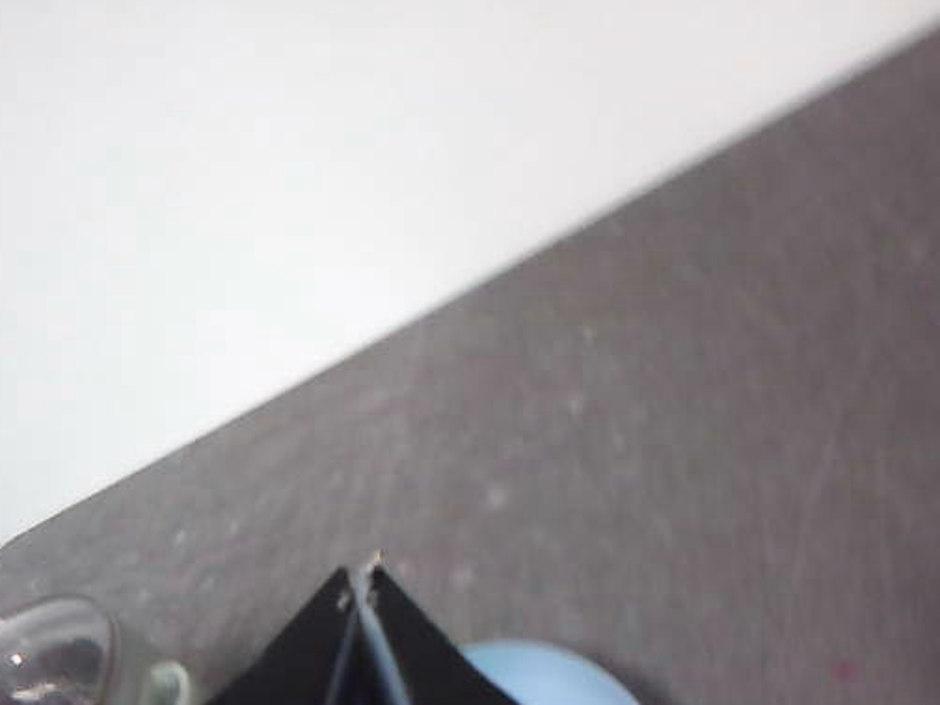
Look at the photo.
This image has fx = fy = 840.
Check: the blue plate at (559,698) lies to the left of the end effector? True or false?
false
How much more must the gripper move forward for its fingers to be level with the blue plate at (559,698)?
Still 7.8 inches.
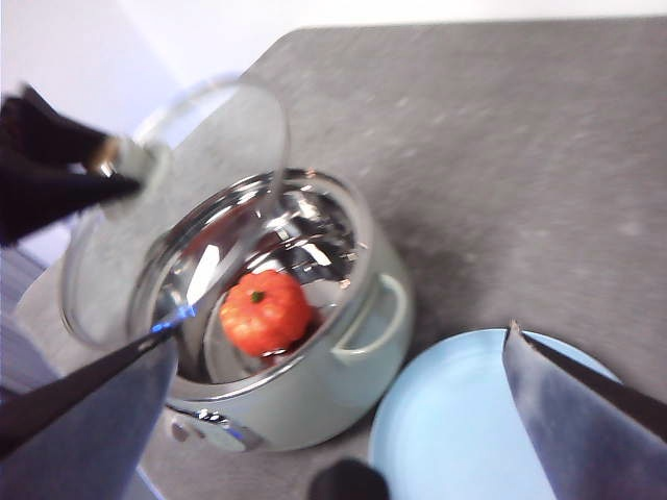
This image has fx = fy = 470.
Check: the pumpkin lies to the left of the end effector? True or false?
true
How much more must the gripper move forward for its fingers to be level with the pumpkin?
Still 9.4 inches.
